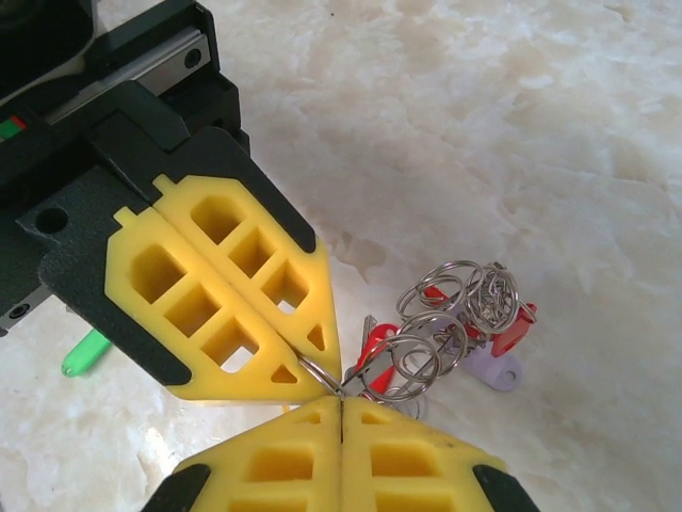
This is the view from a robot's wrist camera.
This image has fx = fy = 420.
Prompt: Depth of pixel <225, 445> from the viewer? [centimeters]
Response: 7.0 cm

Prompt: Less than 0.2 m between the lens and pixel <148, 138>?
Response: Yes

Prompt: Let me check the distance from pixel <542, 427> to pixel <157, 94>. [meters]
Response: 0.239 m

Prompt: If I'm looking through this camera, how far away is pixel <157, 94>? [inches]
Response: 4.6 in

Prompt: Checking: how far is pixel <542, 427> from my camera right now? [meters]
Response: 0.226 m

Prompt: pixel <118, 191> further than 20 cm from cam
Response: No

